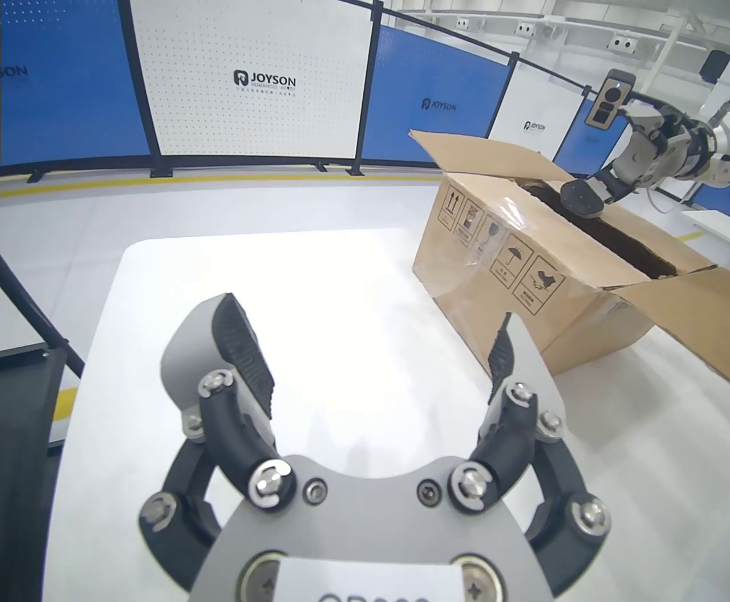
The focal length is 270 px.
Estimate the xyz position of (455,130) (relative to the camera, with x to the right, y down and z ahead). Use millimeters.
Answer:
(834, -1706, 2659)

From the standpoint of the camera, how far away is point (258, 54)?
5.408 feet

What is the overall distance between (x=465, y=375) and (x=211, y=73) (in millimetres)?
2292

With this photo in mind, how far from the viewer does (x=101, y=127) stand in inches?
60.37

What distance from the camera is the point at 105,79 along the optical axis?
1.394 metres

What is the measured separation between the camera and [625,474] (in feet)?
0.855

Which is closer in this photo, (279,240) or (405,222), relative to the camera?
(279,240)

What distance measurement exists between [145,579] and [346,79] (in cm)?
258.0

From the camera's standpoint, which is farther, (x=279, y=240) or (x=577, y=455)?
(x=279, y=240)

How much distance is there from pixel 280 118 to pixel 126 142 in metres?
1.026

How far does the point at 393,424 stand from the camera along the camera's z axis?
26.5cm

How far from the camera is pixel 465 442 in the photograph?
26.4cm

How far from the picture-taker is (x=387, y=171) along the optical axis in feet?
8.882

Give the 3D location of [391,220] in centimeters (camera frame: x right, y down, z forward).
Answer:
(14.5, -58.9, 197.6)

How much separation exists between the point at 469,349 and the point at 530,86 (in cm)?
356.5

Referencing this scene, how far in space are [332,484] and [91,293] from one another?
1.473m

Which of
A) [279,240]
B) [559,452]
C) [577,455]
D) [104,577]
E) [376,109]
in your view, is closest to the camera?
[559,452]

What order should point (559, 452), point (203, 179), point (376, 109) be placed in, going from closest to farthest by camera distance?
point (559, 452)
point (203, 179)
point (376, 109)

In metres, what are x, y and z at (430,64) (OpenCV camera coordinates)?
(0.472, -1.941, 2.127)

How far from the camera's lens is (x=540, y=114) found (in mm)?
2933

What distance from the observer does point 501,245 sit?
28.1 centimetres

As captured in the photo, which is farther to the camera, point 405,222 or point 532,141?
point 532,141

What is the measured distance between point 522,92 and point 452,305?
345.7 cm
